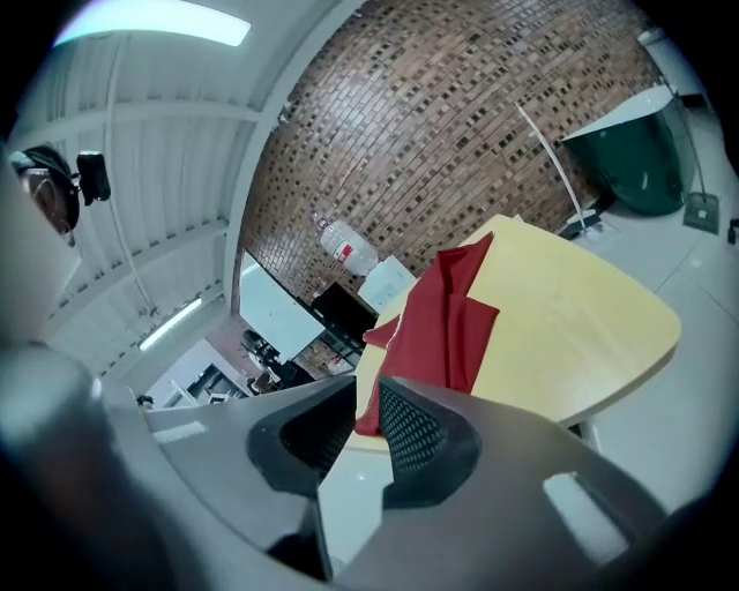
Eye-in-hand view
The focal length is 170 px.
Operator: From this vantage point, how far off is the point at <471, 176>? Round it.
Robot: 37 inches.
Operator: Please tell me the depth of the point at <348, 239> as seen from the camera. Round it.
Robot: 46 inches.
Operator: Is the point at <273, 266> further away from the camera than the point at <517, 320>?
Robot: Yes.
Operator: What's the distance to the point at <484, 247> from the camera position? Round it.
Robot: 16 inches.
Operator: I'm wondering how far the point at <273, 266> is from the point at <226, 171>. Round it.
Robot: 52 inches.
